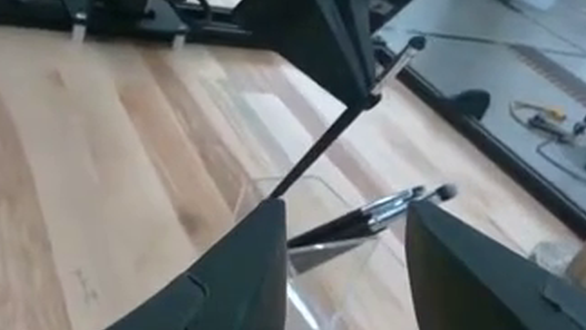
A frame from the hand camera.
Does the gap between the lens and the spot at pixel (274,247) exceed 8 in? no
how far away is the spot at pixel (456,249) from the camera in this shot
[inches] 3.3 in
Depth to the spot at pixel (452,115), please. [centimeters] 71.7 cm
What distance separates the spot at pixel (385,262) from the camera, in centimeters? 45.2 cm
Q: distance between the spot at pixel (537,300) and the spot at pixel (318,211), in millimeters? 409 mm
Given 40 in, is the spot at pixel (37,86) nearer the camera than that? yes
